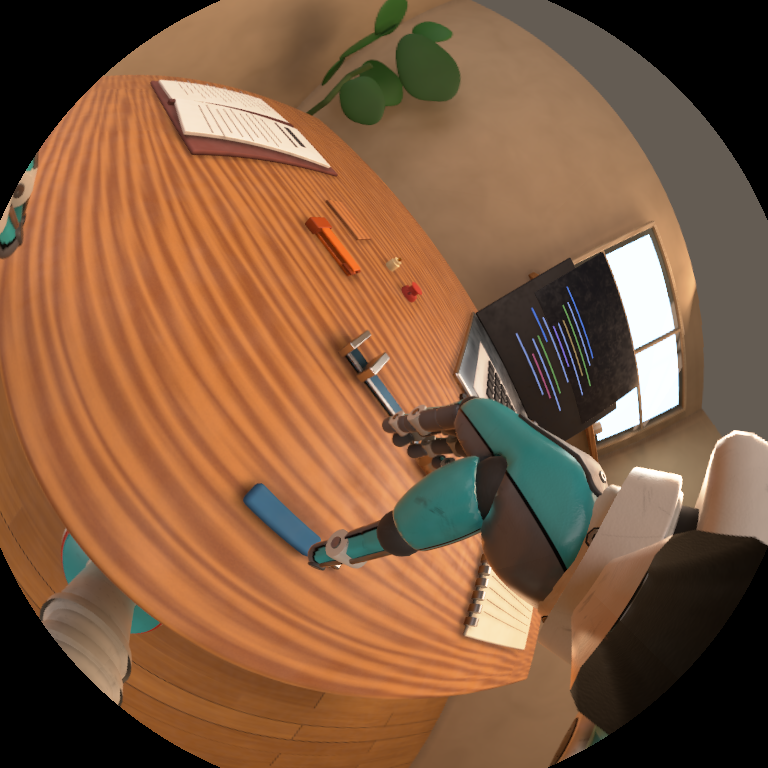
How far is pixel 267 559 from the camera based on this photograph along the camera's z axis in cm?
16.1

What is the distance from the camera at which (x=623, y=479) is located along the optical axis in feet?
4.954

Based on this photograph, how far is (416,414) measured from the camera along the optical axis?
110 millimetres

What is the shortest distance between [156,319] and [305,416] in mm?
181

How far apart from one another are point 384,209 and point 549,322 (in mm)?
842

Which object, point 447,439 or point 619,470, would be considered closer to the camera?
point 447,439

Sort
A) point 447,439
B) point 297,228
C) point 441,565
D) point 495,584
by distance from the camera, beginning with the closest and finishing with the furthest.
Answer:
point 447,439, point 441,565, point 297,228, point 495,584

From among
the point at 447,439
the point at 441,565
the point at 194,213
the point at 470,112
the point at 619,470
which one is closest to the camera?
the point at 447,439

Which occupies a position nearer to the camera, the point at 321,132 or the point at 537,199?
the point at 321,132

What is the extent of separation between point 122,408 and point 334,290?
0.322 m

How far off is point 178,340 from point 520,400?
1.286m

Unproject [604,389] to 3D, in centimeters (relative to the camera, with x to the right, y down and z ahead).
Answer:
(118.5, 3.0, 98.6)

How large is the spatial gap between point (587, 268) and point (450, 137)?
1.403 meters

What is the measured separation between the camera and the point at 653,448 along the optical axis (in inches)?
55.76

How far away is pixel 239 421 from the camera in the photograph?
19.5 centimetres

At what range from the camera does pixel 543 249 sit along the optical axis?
4.521ft

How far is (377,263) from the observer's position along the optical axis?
0.516 metres

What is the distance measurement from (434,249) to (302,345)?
1006 mm

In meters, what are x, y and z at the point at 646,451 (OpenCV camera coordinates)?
(2.653, 0.682, 1.472)

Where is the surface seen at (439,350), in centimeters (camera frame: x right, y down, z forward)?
(13.1, -7.9, 58.0)

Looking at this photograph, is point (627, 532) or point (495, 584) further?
point (495, 584)

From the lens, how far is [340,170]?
0.629 meters

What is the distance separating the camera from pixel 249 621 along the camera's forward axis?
0.118 m
